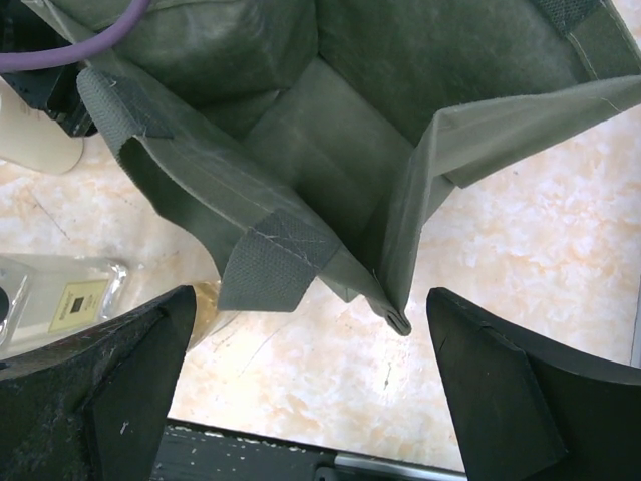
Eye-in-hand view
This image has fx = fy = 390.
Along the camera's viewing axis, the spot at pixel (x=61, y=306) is 34.6 centimetres out.
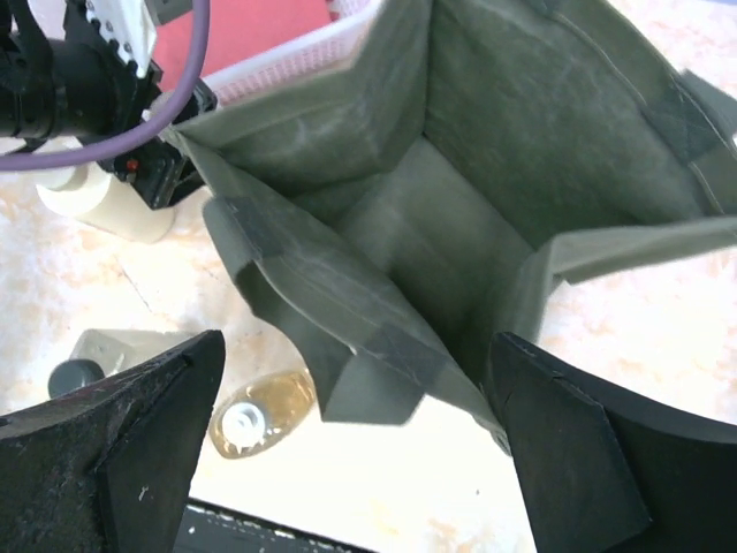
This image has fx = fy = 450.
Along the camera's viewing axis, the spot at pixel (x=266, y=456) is 48.2 centimetres out.
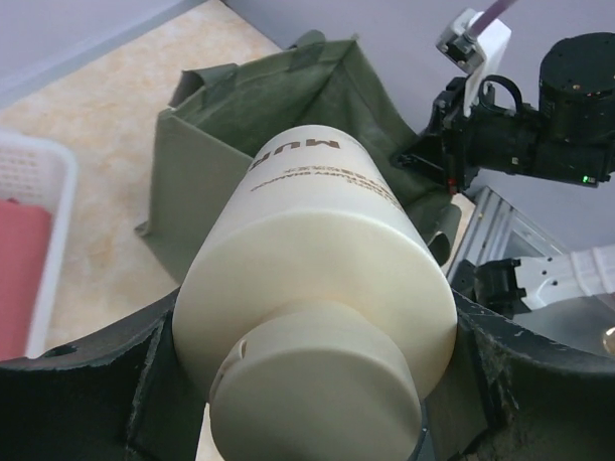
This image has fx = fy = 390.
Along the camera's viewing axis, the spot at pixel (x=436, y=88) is 75.9 centimetres out.
